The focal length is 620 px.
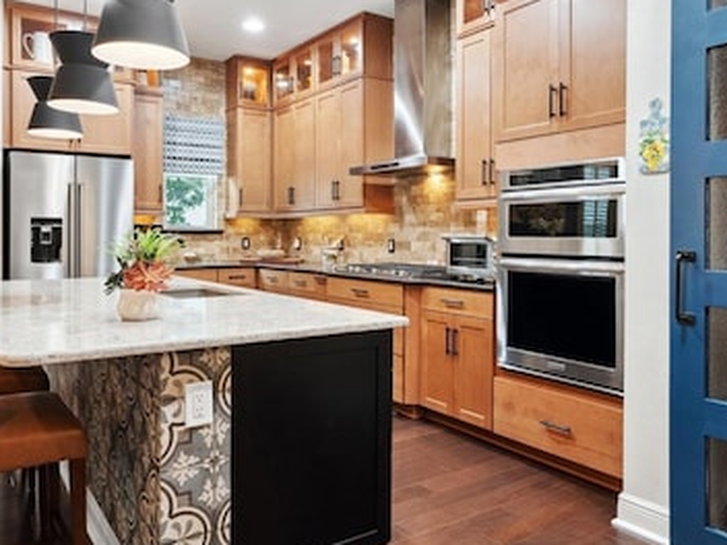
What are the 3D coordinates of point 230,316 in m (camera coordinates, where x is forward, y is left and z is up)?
(2.10, 0.46, -0.15)

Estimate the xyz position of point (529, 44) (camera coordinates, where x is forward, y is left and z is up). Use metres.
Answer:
(3.21, -0.88, 1.21)

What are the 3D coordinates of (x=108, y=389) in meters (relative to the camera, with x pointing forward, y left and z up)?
(2.18, 0.90, -0.41)

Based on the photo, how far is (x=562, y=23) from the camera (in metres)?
3.02

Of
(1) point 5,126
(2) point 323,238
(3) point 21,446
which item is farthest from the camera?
(2) point 323,238

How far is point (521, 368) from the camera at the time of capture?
3282 mm

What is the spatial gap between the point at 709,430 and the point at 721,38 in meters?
1.41

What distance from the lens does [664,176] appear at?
2.44 m

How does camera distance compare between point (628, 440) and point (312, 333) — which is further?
point (628, 440)

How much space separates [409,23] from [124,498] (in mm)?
3741

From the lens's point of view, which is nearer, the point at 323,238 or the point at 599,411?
the point at 599,411

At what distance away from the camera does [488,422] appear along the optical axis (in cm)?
351

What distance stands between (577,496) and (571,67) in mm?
2043

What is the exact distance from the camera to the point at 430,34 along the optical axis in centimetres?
442

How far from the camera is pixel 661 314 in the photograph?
98.5 inches

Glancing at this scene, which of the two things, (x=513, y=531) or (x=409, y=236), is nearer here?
(x=513, y=531)

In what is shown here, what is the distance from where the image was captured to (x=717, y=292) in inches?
89.2

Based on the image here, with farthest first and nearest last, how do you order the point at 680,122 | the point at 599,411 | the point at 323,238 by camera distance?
1. the point at 323,238
2. the point at 599,411
3. the point at 680,122

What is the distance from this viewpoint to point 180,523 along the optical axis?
1784 millimetres

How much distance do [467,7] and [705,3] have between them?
1.91 m

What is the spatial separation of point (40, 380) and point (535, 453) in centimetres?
245

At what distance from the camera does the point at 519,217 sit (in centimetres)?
330

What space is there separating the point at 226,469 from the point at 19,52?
4349 millimetres
